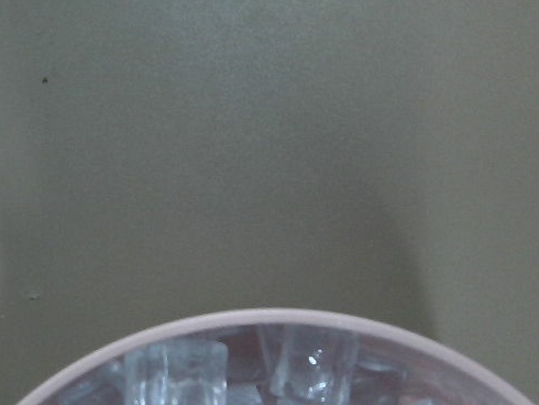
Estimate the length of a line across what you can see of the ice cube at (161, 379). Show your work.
Actual span ≈ 2.9 cm
Edge pixels: (125, 379), (226, 379)
Span in the image = 226 − 125 = 101 px
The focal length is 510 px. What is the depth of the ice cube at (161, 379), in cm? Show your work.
Depth = focal length × actual span ÷ span in the image = 510 × 2.9 ÷ 101 = 14.6 cm
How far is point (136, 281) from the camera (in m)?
0.228
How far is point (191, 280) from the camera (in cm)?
22.7
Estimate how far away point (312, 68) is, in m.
0.222
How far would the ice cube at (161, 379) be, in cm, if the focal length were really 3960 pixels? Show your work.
Depth = focal length × actual span ÷ span in the image = 3960 × 2.9 ÷ 101 = 113.7 cm
